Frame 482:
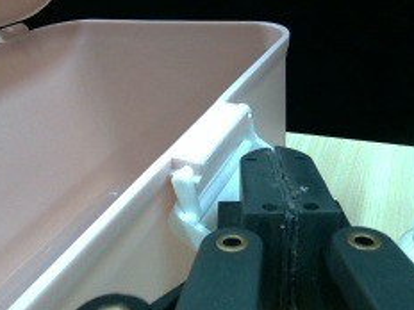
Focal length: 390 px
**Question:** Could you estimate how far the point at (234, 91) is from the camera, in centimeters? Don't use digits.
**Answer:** Eleven centimetres.

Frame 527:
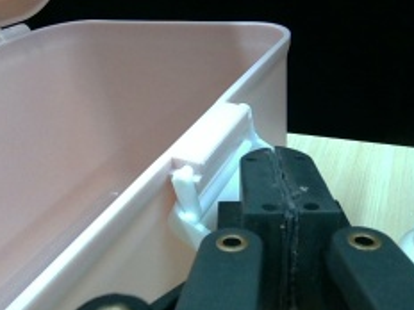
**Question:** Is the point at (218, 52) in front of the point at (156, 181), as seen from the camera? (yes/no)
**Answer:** No.

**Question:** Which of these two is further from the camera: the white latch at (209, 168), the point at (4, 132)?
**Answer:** The point at (4, 132).

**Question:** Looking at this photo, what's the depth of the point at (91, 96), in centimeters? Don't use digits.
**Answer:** Twenty-seven centimetres.

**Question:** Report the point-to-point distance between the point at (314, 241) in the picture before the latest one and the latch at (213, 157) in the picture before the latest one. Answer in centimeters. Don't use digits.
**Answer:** Three centimetres.

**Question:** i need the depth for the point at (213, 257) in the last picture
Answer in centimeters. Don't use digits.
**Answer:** Six centimetres.

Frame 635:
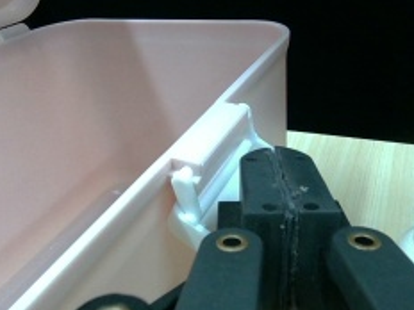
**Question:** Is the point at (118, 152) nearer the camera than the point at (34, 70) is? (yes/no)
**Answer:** No.

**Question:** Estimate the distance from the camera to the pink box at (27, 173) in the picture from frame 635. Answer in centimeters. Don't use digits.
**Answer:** Twenty-four centimetres.

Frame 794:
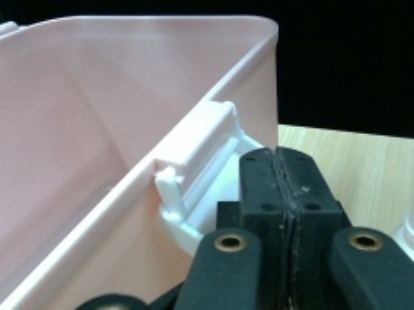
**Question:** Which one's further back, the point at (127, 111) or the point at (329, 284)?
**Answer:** The point at (127, 111).

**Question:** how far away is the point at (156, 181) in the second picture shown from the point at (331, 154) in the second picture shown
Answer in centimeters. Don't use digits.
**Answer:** Twenty-six centimetres.

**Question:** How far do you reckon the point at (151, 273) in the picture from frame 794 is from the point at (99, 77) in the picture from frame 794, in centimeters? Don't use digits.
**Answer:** Twenty centimetres.

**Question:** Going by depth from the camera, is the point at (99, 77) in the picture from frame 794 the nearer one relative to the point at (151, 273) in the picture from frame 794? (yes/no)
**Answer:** No.

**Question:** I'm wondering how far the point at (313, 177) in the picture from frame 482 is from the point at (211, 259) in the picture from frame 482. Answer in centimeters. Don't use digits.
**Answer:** Four centimetres.

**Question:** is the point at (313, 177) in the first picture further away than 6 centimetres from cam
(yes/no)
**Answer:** Yes.

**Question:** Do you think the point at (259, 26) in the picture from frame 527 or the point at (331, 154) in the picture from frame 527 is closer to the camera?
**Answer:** The point at (259, 26) in the picture from frame 527.

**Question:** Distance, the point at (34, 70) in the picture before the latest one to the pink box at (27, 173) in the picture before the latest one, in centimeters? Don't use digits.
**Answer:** Six centimetres.

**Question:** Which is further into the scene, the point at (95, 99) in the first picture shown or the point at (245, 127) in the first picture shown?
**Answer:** The point at (95, 99) in the first picture shown.

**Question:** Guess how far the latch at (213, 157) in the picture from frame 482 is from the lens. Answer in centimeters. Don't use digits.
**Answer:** Nine centimetres.

